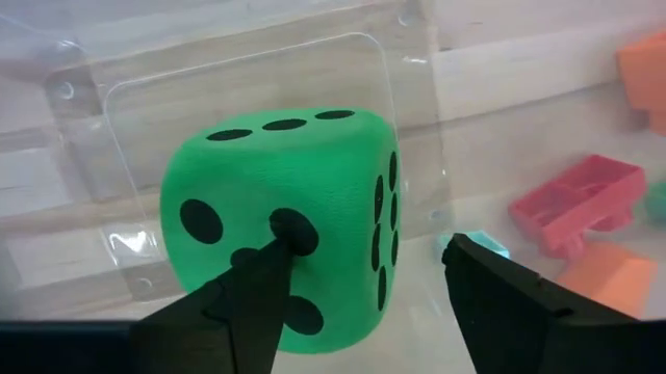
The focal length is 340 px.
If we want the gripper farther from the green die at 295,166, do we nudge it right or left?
right

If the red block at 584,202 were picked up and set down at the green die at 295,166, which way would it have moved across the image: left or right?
left

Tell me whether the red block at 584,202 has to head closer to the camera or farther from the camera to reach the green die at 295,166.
closer

